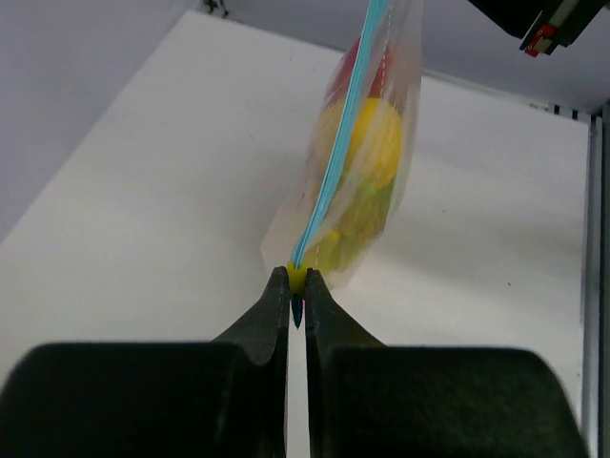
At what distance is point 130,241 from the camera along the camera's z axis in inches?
18.10

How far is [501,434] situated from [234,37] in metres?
0.705

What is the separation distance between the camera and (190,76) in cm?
58.3

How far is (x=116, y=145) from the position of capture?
1.707ft

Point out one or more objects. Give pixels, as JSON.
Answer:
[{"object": "zipper", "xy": [333, 153]}]

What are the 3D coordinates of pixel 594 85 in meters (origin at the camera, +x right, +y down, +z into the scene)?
(0.472, -0.241, 0.603)

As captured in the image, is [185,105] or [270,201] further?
[185,105]

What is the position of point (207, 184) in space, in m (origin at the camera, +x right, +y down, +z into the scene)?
(-0.134, -0.064, 0.501)

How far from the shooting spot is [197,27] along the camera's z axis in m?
0.634

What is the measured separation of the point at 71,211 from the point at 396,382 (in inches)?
21.27

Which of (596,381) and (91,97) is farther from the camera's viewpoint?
(91,97)

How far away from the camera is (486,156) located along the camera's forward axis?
0.543 meters

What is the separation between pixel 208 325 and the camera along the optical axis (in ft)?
1.383

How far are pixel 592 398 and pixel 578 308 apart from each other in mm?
101

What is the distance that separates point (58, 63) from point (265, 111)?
0.872 feet

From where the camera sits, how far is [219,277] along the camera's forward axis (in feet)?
1.464

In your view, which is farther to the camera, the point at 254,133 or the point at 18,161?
the point at 254,133

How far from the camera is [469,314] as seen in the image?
44.1cm
